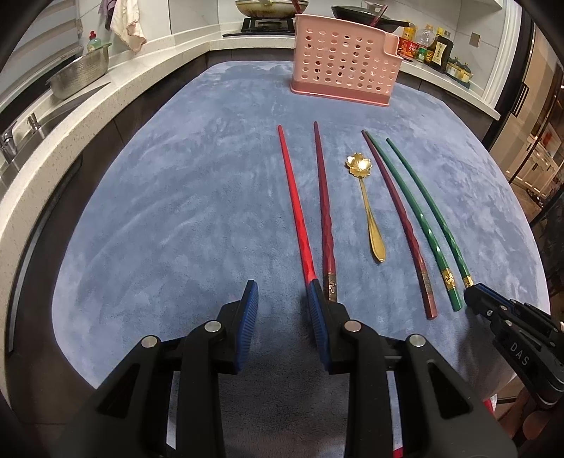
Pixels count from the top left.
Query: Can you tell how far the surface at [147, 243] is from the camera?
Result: Its depth is about 156 millimeters.
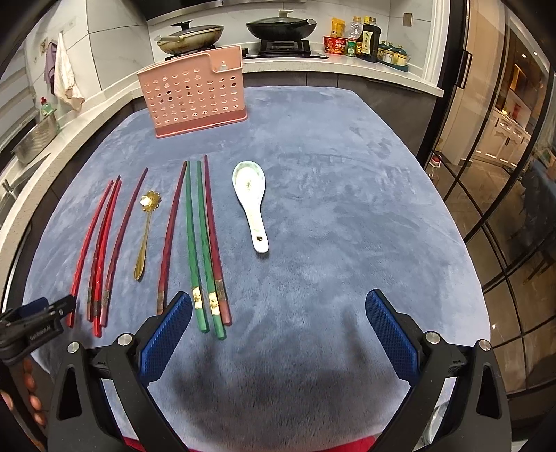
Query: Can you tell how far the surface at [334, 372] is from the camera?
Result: Its depth is about 134 millimeters.
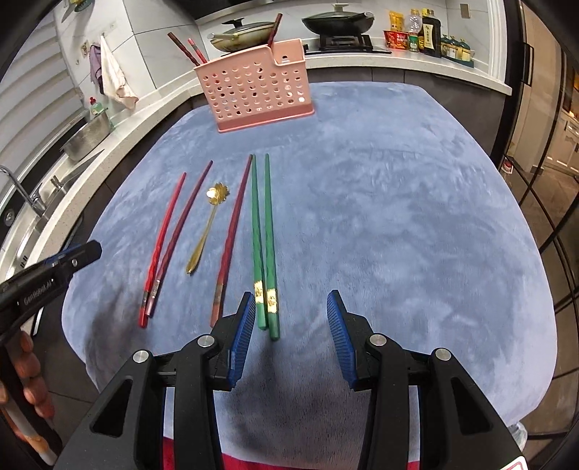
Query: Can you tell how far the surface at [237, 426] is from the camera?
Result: Its depth is about 117 millimeters.
